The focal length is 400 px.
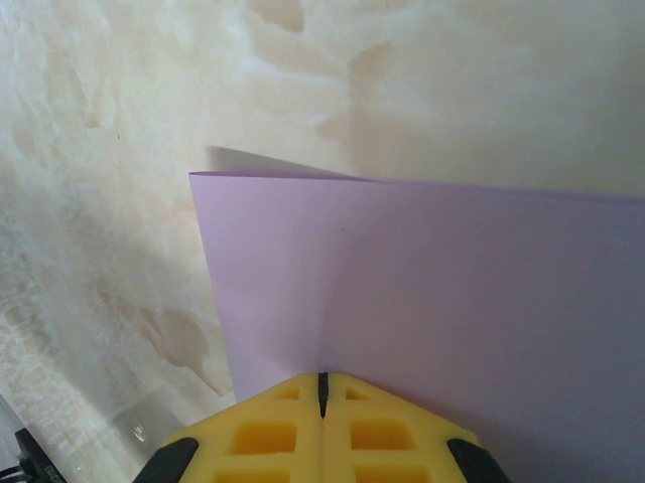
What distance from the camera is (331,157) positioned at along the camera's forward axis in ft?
0.241

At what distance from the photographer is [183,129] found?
0.098 m

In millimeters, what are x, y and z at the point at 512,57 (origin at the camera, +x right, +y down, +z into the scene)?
(25, -25, 51)

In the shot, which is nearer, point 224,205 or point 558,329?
point 558,329

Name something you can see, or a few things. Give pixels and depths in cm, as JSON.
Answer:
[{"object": "bench", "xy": [122, 121], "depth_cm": 11.4}]

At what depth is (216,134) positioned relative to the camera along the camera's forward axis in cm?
9.1

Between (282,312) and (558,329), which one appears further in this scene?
(282,312)

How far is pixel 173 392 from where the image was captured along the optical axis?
0.502 ft

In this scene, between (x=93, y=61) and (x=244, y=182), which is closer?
(x=244, y=182)

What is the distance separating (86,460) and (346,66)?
0.348 meters

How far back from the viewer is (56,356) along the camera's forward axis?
25.0cm

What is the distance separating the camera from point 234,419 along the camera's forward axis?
0.229 feet

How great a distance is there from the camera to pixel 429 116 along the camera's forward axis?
0.060 metres

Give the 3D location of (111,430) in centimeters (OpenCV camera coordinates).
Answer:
(-12.2, 10.6, 22.6)

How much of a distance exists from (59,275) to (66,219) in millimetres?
45

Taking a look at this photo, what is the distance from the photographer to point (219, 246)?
0.100 metres

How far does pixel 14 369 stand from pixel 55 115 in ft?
1.089

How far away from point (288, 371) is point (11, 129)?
0.557 feet
